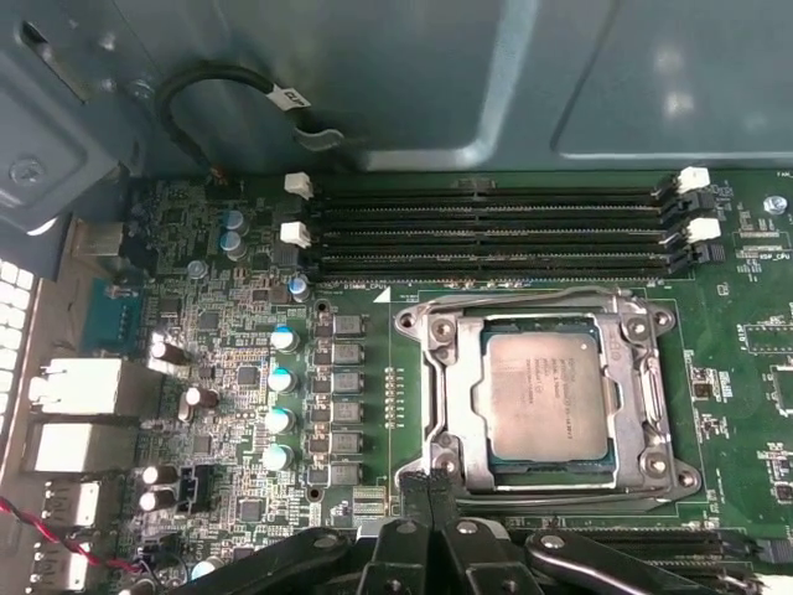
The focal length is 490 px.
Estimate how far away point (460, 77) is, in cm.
15.7
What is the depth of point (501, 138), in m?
0.182
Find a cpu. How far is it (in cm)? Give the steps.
Location: (548, 399)
Opposite edges: (472, 401), (603, 393)
Apparent size = √((603 - 472)² + (401 - 393)²) = 131 px
Physical size ≈ 4.5 cm
Depth = focal length × physical size / apparent size = 490 × 4.5 / 131 = 16.8 cm
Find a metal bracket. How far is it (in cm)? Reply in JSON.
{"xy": [452, 410], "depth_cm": 16.8}
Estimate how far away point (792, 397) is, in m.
0.172
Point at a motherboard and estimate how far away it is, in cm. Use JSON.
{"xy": [373, 410], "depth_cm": 17.4}
